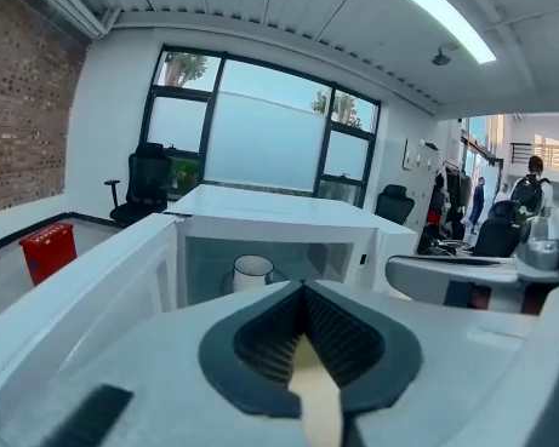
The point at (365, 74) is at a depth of 195.4cm.
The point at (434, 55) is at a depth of 118.4cm.
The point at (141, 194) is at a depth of 189.2cm.
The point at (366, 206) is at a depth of 289.2cm.
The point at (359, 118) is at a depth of 252.1cm.
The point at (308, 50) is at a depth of 174.2cm.
